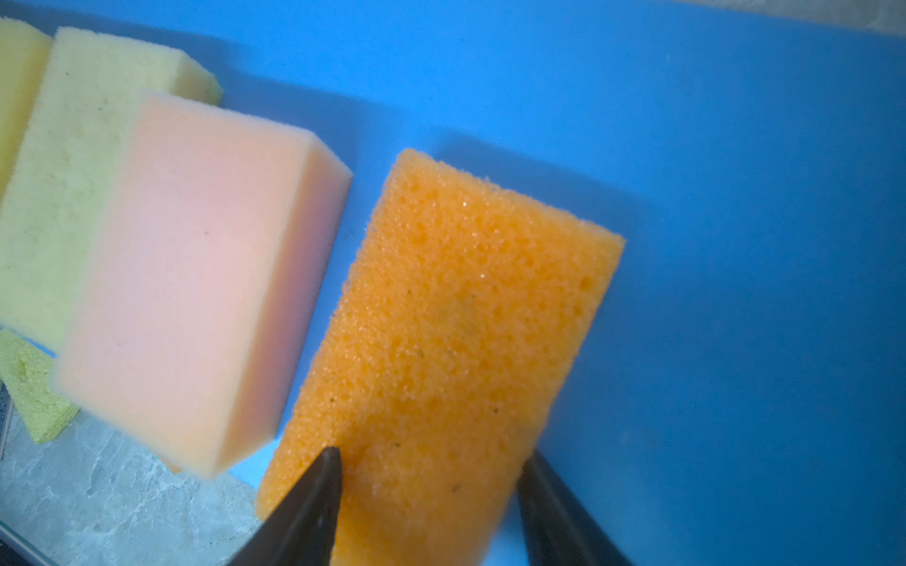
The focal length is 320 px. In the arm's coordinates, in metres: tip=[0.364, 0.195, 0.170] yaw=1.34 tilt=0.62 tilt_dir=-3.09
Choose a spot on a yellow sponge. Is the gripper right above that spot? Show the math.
Yellow sponge: at (479, 274)
Spot straight below the gripper: (425, 464)
Offset right in the image ≈ 0.017 m
Offset up in the image ≈ 0.051 m
Image right, in the arm's axes = (cos(yaw), sin(yaw)) = (cos(1.34), sin(1.34)) = (0.229, 0.973)
Image up, in the arm's axes = (-sin(yaw), cos(yaw)) = (-0.973, 0.229)
Move = offset right * image right + offset up * image up = 0.017 * (0.229, 0.973) + 0.051 * (-0.973, 0.229) = (-0.046, 0.028) m
Goal = tip + move = (0.364, 0.195) + (-0.046, 0.028) = (0.318, 0.223) m
Length of the move = sqrt((-0.046)^2 + 0.028^2) = 0.054 m
Lined up (within 0.02 m)? 0.054 >= 0.02, so no
